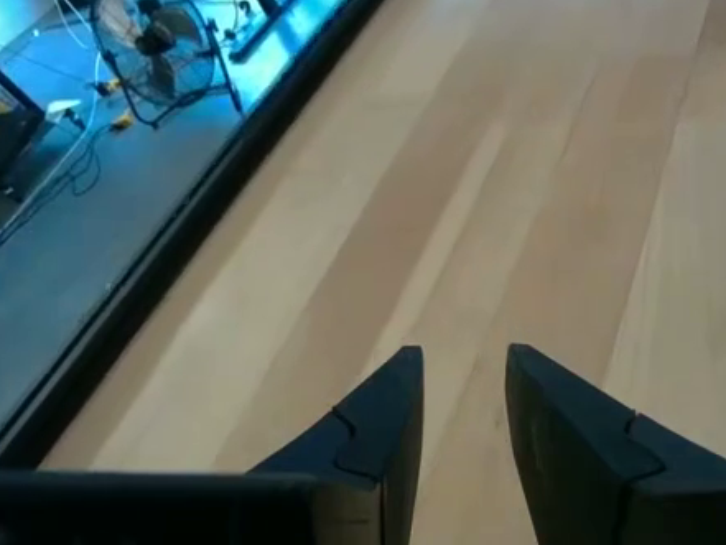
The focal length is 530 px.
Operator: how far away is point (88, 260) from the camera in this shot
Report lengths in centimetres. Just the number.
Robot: 216.6
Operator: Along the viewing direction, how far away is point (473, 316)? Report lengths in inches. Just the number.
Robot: 8.7
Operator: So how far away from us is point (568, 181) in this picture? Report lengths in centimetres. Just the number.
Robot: 24.6
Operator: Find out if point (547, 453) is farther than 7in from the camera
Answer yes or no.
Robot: no
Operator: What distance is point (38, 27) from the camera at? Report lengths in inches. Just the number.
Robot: 158.5
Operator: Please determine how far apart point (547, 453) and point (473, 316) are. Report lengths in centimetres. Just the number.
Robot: 14.8
